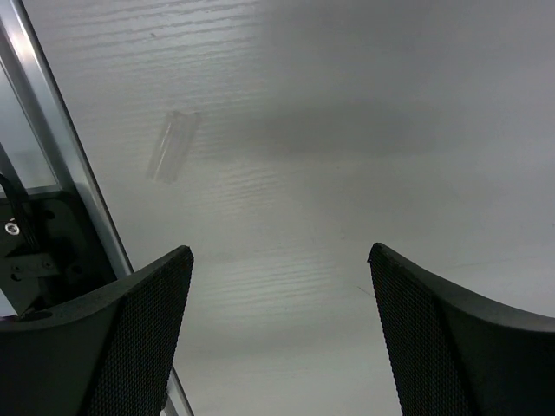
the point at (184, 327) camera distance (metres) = 0.251
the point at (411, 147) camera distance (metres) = 0.191
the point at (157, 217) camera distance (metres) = 0.208
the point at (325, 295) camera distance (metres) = 0.239
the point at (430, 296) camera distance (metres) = 0.088
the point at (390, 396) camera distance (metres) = 0.294
